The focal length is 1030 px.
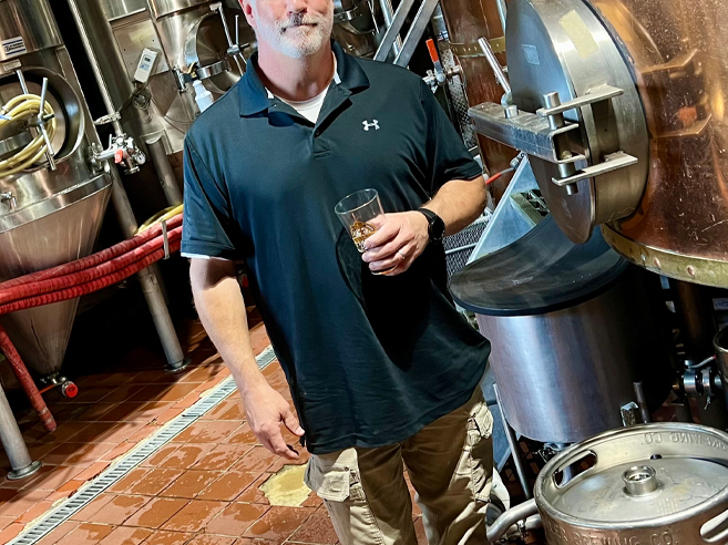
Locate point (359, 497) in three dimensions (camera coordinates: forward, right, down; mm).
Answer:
(2361, -12, 510)

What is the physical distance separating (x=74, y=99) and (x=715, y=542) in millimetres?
3963

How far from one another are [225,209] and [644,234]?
891 mm

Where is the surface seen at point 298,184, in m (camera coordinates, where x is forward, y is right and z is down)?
(2.20, -0.14, -0.19)

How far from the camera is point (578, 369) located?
2.87m

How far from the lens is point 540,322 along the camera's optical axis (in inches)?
112

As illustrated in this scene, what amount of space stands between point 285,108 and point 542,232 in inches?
50.9

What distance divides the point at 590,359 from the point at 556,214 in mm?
747

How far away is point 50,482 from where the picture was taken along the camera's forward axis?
15.6 ft

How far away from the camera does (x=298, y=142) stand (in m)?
2.23

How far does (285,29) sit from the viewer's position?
2205 millimetres

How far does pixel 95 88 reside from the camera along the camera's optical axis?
6190mm

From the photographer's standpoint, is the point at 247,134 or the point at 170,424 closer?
the point at 247,134

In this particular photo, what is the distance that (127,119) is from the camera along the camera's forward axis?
576cm

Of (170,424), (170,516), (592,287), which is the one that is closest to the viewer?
(592,287)

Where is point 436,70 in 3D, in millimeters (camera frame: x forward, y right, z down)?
(6123, 420, -1194)

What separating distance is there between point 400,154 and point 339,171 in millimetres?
150

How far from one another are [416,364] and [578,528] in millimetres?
508

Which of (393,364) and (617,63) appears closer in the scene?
(617,63)

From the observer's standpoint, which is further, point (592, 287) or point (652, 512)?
point (592, 287)

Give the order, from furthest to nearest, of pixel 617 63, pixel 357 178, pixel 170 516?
pixel 170 516 → pixel 357 178 → pixel 617 63

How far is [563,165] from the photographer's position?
1.92 m

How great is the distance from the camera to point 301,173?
220cm
